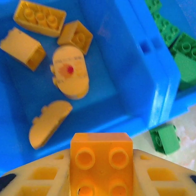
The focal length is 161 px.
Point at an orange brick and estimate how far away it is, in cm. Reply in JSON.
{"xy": [101, 145], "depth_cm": 7.3}
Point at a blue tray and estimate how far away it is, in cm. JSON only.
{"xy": [152, 94], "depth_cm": 12.9}
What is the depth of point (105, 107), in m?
0.222
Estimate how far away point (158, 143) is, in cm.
21.0
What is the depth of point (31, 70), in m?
0.220
